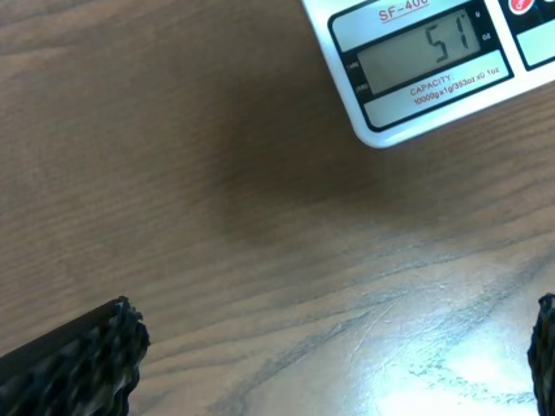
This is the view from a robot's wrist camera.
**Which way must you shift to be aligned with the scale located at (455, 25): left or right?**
right

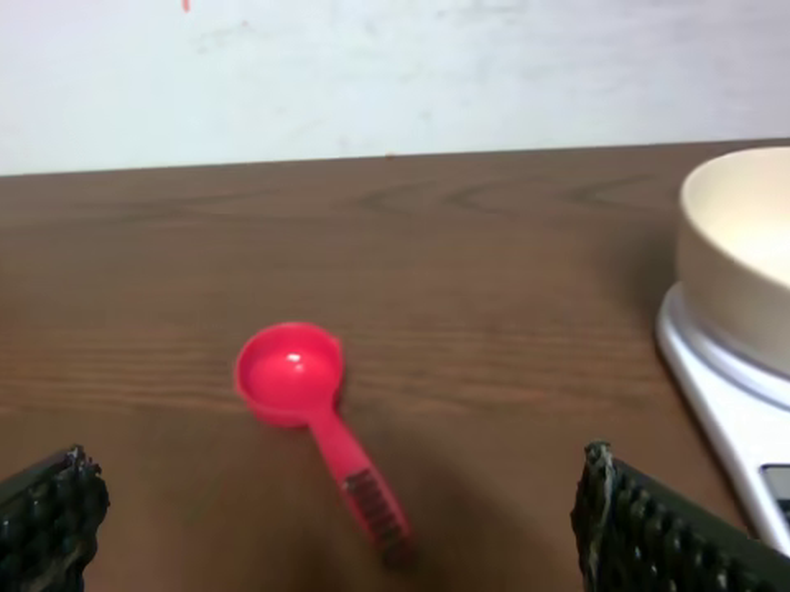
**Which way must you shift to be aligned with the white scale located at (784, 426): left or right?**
right

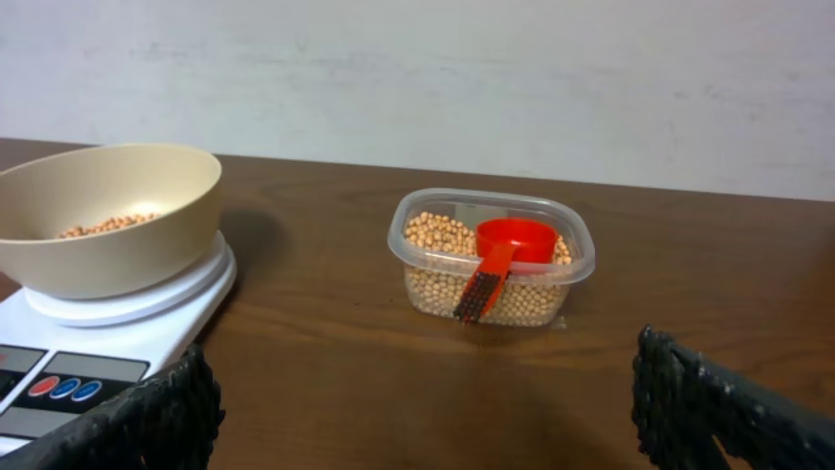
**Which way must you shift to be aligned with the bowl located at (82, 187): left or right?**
left

